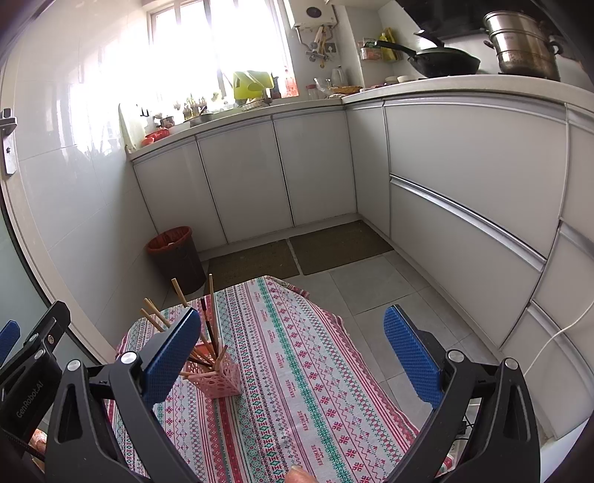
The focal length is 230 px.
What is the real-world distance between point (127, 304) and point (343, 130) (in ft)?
4.446

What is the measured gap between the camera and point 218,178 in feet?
3.686

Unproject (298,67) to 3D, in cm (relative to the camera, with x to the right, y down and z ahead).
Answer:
(4.0, -133.3, 132.8)

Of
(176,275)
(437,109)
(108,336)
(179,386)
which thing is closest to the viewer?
(179,386)

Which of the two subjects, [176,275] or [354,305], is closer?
[354,305]

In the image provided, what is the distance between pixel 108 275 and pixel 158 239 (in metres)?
0.451

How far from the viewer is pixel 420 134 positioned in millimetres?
602

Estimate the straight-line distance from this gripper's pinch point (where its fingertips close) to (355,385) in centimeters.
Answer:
32.3

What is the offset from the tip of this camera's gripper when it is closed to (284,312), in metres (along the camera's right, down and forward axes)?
(-0.022, 0.127, 0.417)

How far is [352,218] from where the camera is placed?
140.1cm

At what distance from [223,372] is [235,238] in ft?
3.408

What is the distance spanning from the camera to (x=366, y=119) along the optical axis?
2.967ft

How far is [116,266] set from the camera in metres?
0.737

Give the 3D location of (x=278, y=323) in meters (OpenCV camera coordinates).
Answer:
(-0.035, 0.182, 0.520)

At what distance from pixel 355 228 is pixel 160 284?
1.185 m

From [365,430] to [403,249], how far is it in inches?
32.93

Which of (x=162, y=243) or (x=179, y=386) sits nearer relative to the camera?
(x=179, y=386)

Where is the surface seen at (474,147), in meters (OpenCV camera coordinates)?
(0.463, -0.251, 0.406)

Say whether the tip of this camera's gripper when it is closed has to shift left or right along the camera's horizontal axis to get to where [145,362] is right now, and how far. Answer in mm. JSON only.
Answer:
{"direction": "left", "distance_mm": 52}

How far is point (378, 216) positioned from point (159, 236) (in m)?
1.177

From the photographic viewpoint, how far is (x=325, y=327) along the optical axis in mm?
480

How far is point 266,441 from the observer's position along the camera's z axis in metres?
0.274

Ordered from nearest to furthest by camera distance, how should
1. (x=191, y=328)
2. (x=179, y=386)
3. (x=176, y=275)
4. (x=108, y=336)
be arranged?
(x=191, y=328)
(x=179, y=386)
(x=108, y=336)
(x=176, y=275)

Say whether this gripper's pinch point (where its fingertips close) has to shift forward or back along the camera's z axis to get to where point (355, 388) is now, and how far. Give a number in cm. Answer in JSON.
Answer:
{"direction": "forward", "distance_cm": 21.0}

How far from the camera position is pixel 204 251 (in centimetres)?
131.1

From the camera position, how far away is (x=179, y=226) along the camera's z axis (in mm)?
1143
